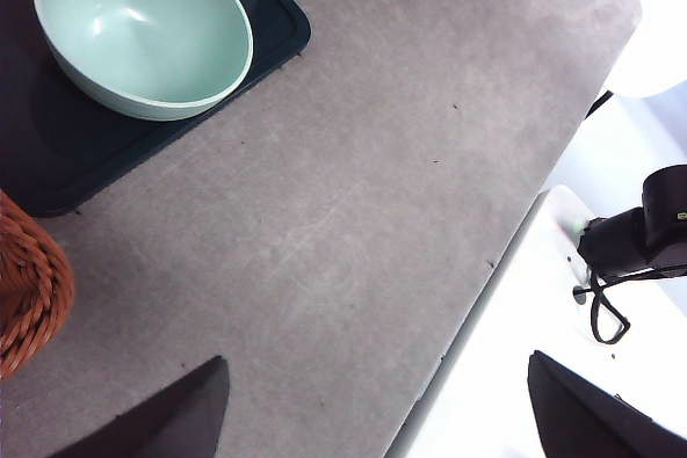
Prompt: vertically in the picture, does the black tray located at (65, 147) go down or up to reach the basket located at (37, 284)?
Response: down

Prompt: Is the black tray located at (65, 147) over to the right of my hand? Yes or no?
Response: No

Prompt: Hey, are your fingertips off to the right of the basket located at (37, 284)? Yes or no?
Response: Yes

